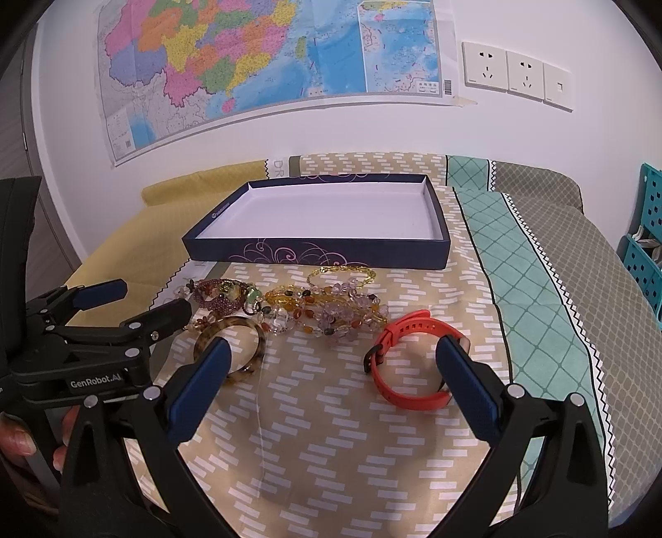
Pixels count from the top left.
### From where the camera sits, does the patterned cloth at x=331, y=455 lie nearer than pixel x=217, y=140? (yes/no)
yes

### From where this photo was taken, how far away is pixel x=434, y=262?
About 22.2 cm from the camera.

### depth of pixel x=301, y=70 relative to the orange watch at x=409, y=401, how much more
Something like 23.3 cm.

### distance from the patterned cloth at x=331, y=455 to the orange watch at x=409, y=401?
That's roughly 5.6 cm.

